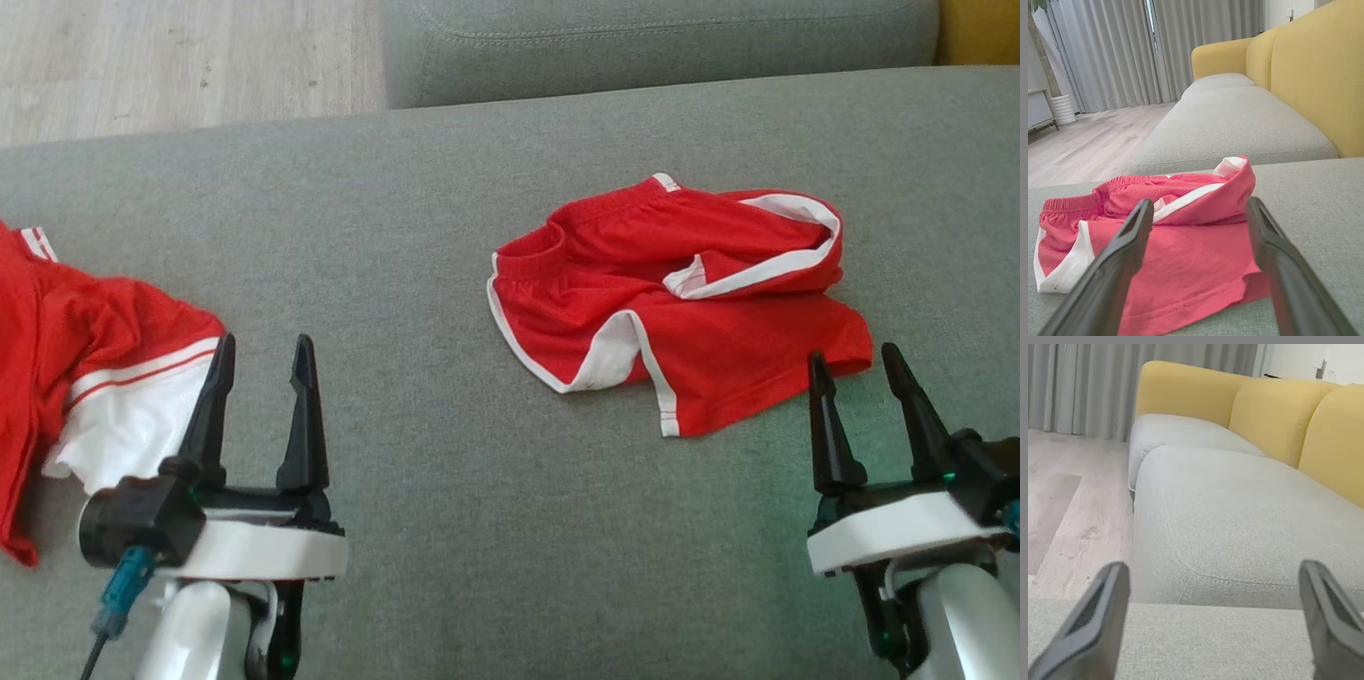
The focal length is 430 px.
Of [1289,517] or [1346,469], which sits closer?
[1289,517]

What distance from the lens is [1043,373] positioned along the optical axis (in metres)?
3.393

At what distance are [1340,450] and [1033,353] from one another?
2.769 metres

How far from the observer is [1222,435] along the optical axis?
6.984ft

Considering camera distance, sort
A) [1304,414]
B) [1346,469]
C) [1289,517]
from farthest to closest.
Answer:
[1304,414] → [1346,469] → [1289,517]

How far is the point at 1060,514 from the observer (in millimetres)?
1706

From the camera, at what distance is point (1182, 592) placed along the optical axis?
1.966 ft

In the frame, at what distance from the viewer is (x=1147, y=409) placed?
109.62 inches

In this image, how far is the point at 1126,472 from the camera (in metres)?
2.524

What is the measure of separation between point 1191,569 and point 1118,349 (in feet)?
10.376

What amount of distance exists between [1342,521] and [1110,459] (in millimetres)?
2182

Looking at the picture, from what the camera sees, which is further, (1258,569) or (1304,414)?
(1304,414)

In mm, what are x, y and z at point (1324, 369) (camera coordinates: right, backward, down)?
(669, -2266, -737)

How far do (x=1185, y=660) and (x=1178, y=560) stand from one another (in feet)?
1.063

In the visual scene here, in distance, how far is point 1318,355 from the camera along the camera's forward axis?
235.5 centimetres

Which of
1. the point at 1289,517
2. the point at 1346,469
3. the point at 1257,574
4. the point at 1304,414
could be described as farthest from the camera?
the point at 1304,414

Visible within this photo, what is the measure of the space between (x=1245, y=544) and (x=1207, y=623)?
0.953ft

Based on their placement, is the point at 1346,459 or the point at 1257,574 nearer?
the point at 1257,574

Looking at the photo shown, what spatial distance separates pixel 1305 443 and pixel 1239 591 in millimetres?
1177

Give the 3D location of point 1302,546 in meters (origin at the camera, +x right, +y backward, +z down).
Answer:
(0.174, -0.689, 0.057)

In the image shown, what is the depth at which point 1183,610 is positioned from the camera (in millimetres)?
425

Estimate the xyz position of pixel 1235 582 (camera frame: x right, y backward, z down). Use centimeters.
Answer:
(5.5, -59.3, 9.9)

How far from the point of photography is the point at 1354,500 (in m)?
1.236
